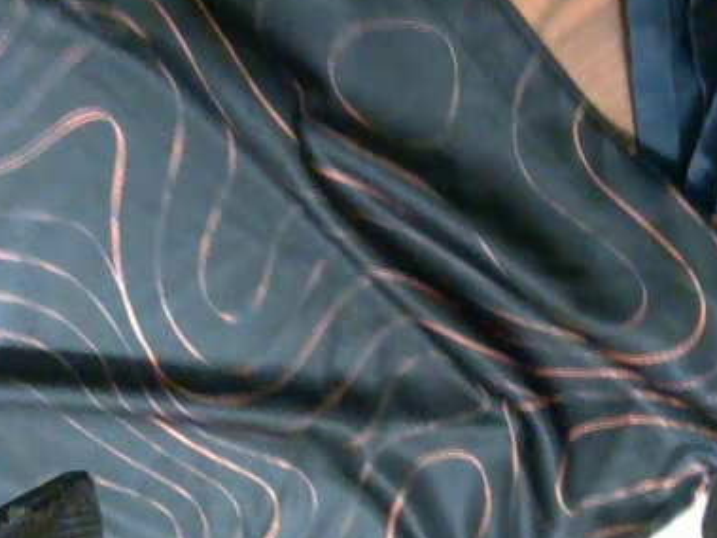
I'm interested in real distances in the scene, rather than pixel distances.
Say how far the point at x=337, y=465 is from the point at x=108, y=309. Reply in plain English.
Straight line: 10.5 centimetres.
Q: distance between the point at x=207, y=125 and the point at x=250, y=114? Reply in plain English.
It's about 1.6 centimetres.
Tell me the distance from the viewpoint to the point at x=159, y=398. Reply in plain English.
I'd estimate 23.7 centimetres.
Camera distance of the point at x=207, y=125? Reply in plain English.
I'd estimate 21.6 centimetres.
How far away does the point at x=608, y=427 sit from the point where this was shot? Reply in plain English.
Its depth is about 23.5 centimetres.
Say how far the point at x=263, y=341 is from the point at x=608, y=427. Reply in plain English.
My estimate is 13.9 centimetres.
